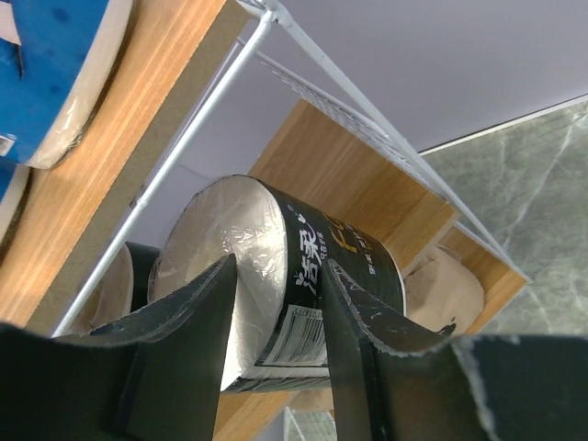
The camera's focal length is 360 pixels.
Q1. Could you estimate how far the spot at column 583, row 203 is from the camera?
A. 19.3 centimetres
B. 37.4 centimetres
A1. B.

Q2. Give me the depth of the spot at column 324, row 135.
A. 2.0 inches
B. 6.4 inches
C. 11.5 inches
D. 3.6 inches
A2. C.

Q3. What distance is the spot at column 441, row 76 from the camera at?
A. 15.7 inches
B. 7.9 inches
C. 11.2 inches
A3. A.

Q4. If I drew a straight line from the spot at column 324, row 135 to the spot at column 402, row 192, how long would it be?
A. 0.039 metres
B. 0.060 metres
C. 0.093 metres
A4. C.

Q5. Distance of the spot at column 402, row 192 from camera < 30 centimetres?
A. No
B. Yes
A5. B.

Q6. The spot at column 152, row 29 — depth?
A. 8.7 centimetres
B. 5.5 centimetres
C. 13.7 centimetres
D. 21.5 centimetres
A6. C.

